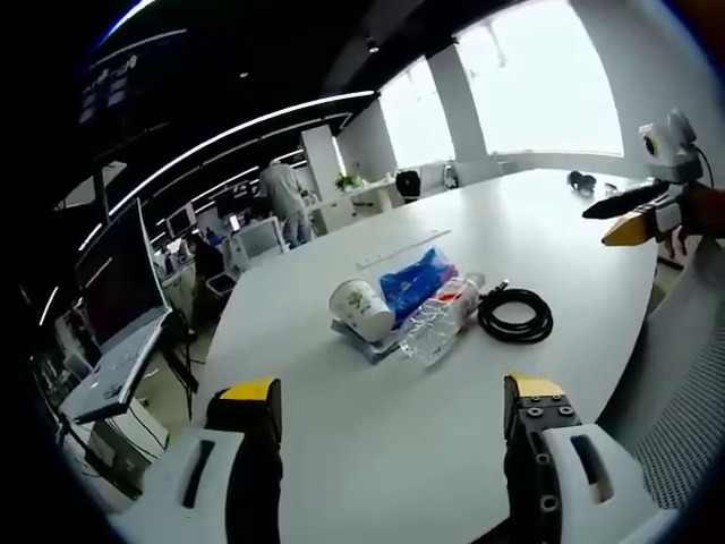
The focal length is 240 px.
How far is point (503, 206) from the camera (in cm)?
78.9
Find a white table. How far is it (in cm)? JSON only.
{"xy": [340, 453], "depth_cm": 19.4}
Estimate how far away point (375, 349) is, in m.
0.32
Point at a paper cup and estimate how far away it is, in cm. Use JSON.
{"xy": [360, 307], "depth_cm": 32.1}
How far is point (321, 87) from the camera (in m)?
3.02
